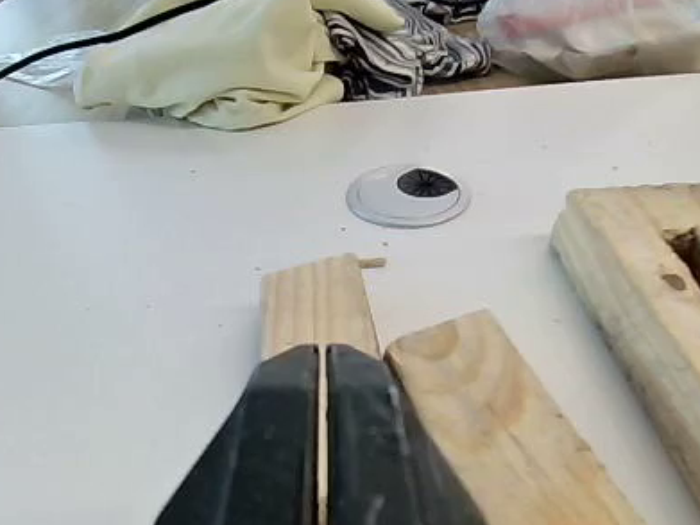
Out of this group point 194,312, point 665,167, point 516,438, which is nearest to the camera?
point 516,438

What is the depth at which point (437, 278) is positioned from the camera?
0.22 metres

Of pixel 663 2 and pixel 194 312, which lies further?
pixel 663 2

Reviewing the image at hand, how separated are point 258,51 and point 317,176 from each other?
102 millimetres

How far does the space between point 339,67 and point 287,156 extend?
12.6 centimetres

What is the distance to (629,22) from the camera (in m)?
0.40

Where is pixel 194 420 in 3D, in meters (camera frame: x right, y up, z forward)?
(-0.049, -0.050, 0.164)

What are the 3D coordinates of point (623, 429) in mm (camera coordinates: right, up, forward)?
(78, -48, 160)

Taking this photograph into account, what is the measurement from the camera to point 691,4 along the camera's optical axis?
0.40 m

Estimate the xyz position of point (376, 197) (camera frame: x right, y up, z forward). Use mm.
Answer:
(13, 31, 267)

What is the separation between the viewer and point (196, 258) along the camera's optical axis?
0.23 m

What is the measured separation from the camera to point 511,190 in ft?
0.89

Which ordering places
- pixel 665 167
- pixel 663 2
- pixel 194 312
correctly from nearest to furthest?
pixel 194 312, pixel 665 167, pixel 663 2

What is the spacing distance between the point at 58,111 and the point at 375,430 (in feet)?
1.29

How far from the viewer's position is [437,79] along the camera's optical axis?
1.459 ft

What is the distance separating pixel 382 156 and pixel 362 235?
0.250ft

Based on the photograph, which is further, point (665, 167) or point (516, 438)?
point (665, 167)

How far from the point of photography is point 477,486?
0.12 meters

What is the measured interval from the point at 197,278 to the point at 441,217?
11.2 cm

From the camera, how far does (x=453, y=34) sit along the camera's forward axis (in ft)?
1.53

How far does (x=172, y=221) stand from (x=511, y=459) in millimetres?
191

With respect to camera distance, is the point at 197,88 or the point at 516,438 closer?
the point at 516,438

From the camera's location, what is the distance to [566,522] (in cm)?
11.4
